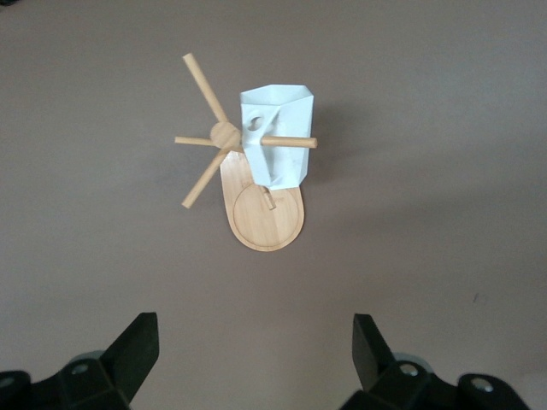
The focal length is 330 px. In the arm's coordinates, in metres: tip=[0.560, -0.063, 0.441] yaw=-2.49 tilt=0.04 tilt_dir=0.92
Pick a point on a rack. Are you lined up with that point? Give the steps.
Rack: pixel (266, 218)
Where the gripper would land: (279, 219)
Error right in the picture ≈ -0.024 m
Error up in the picture ≈ 0.002 m
Picture right, in the arm's axes = (cos(yaw), sin(yaw)) = (cos(-2.49), sin(-2.49)) = (-0.795, -0.606)
Picture up, in the arm's axes = (-sin(yaw), cos(yaw)) = (0.606, -0.795)
Move = error right × picture right + error up × picture up = -0.024 × (-0.795, -0.606) + 0.002 × (0.606, -0.795) = (0.020, 0.013) m
New position = tip + move = (0.560, -0.063) + (0.020, 0.013) = (0.580, -0.050) m
Length of the move = √(0.020² + 0.013²) = 0.024 m
Lined up (within 0.02 m)? 0.024 ≥ 0.02, so no
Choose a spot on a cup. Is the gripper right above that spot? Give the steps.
Cup: pixel (289, 166)
Where the gripper would land: (279, 219)
Error right in the picture ≈ 0.019 m
Error up in the picture ≈ 0.087 m
Picture right, in the arm's axes = (cos(yaw), sin(yaw)) = (cos(-2.49), sin(-2.49)) = (-0.795, -0.606)
Picture up, in the arm's axes = (-sin(yaw), cos(yaw)) = (0.606, -0.795)
Move = error right × picture right + error up × picture up = 0.019 × (-0.795, -0.606) + 0.087 × (0.606, -0.795) = (0.038, -0.081) m
New position = tip + move = (0.560, -0.063) + (0.038, -0.081) = (0.598, -0.144) m
Length of the move = √(0.038² + (-0.081)²) = 0.089 m
Lined up (within 0.02 m)? 0.089 ≥ 0.02, so no
